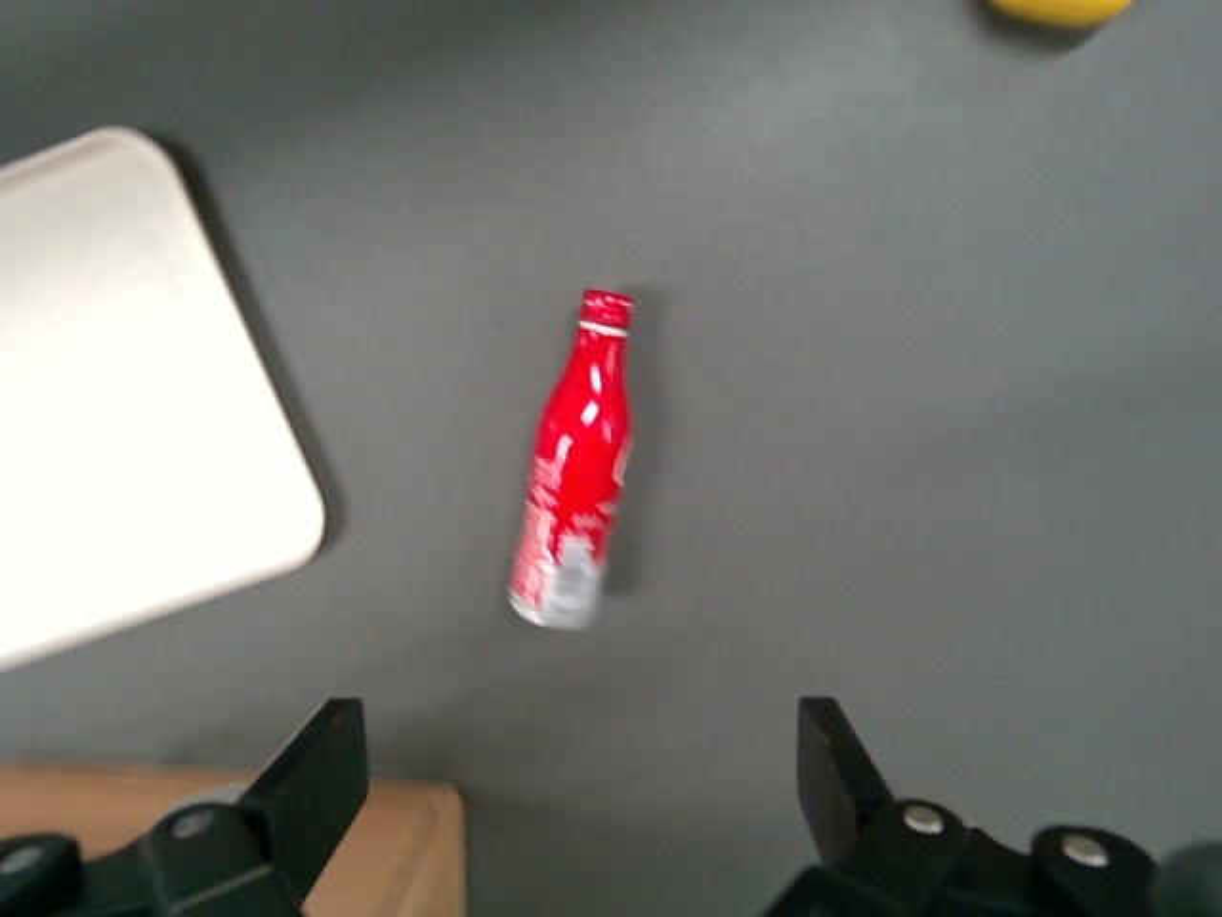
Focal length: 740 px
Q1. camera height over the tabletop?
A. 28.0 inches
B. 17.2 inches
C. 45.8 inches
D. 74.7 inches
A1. B

